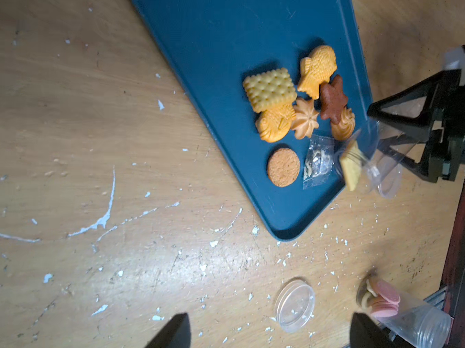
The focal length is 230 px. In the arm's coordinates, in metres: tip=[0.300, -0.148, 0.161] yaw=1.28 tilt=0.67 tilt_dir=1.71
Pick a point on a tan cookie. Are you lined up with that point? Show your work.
Tan cookie: at (284, 160)
Where the gripper would land, going straight down: (171, 225)
Offset right in the picture ~ 0.122 m
Offset up in the picture ~ 0.051 m
Picture right, in the arm's axes = (cos(yaw), sin(yaw)) = (cos(1.28), sin(1.28)) = (0.287, 0.958)
Picture up, in the arm's axes = (-sin(yaw), cos(yaw)) = (-0.958, 0.287)
Move = offset right * picture right + offset up * picture up = 0.122 * (0.287, 0.958) + 0.051 * (-0.958, 0.287) = (-0.014, 0.132) m
Goal = tip + move = (0.300, -0.148) + (-0.014, 0.132) = (0.286, -0.016) m
Distance to move = sqrt((-0.014)**2 + 0.132**2) = 0.133 m
Lined up (within 0.02 m)? 0.133 >= 0.02, so no
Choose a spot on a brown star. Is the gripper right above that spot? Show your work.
Brown star: at (334, 100)
Where the gripper would land, going straight down: (171, 225)
Offset right in the picture ~ 0.187 m
Offset up in the picture ~ 0.115 m
Picture right, in the arm's axes = (cos(yaw), sin(yaw)) = (cos(1.28), sin(1.28)) = (0.287, 0.958)
Picture up, in the arm's axes = (-sin(yaw), cos(yaw)) = (-0.958, 0.287)
Move = offset right * picture right + offset up * picture up = 0.187 * (0.287, 0.958) + 0.115 * (-0.958, 0.287) = (-0.057, 0.212) m
Goal = tip + move = (0.300, -0.148) + (-0.057, 0.212) = (0.243, 0.064) m
Distance to move = sqrt((-0.057)**2 + 0.212**2) = 0.220 m
Lined up (within 0.02 m)? 0.220 >= 0.02, so no
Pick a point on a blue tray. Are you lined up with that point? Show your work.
Blue tray: at (227, 34)
Where the gripper would land, going straight down: (171, 225)
Offset right in the picture ~ 0.060 m
Offset up in the picture ~ 0.160 m
Picture right, in the arm's axes = (cos(yaw), sin(yaw)) = (cos(1.28), sin(1.28)) = (0.287, 0.958)
Picture up, in the arm's axes = (-sin(yaw), cos(yaw)) = (-0.958, 0.287)
Move = offset right * picture right + offset up * picture up = 0.060 * (0.287, 0.958) + 0.160 * (-0.958, 0.287) = (-0.136, 0.103) m
Goal = tip + move = (0.300, -0.148) + (-0.136, 0.103) = (0.164, -0.045) m
Distance to move = sqrt((-0.136)**2 + 0.103**2) = 0.171 m
Lined up (within 0.02 m)? 0.171 >= 0.02, so no
